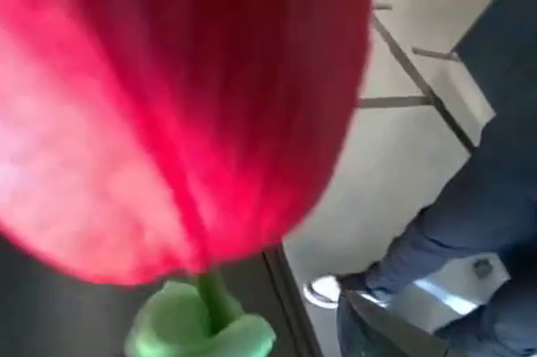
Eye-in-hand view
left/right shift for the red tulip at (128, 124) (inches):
left by 1.0
